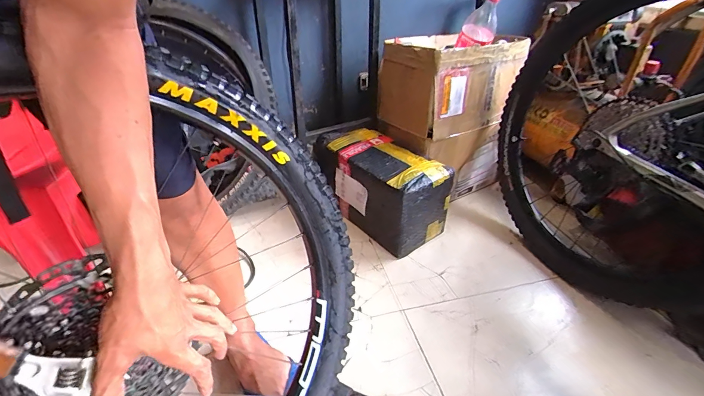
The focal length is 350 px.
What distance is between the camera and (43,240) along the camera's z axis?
52.7cm

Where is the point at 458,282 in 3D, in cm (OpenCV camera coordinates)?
(27.6, 21.9, 91.0)

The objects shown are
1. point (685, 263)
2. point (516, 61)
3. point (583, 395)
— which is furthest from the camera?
point (516, 61)

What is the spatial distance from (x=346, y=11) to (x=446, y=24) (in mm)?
350

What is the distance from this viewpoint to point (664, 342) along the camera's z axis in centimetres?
75.9

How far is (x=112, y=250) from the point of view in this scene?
0.305m

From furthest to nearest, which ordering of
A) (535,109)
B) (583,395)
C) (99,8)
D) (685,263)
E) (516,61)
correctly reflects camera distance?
1. (535,109)
2. (516,61)
3. (685,263)
4. (583,395)
5. (99,8)

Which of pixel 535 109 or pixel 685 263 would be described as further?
pixel 535 109

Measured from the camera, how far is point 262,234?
1.045 meters

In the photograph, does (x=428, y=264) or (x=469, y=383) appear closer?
(x=469, y=383)

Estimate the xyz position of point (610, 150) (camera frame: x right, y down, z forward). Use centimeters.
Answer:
(52.5, -9.6, 71.3)

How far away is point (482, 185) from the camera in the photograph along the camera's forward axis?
1220 mm

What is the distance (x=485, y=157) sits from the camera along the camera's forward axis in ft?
3.660

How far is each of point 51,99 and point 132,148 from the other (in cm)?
6.6

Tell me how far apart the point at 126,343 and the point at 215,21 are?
3.058 ft

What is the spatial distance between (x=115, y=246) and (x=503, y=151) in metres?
1.025

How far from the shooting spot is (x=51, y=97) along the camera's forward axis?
28.5 cm

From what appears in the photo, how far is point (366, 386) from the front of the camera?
0.690 m

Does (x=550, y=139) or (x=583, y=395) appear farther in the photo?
(x=550, y=139)

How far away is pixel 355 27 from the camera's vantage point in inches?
47.42

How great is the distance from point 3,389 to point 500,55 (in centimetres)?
119.0

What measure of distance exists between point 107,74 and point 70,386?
27.6cm

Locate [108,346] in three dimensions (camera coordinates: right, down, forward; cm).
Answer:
(-21.1, 12.8, 30.4)
